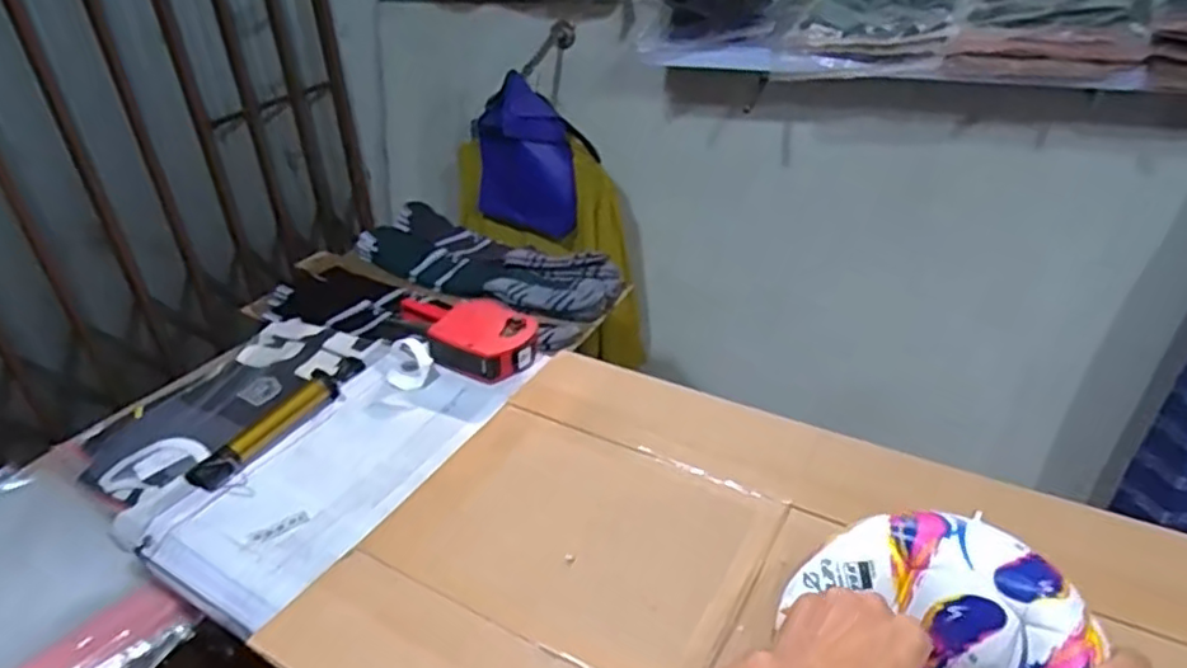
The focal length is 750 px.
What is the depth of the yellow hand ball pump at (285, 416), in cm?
90.4
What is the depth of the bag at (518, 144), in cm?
172.1
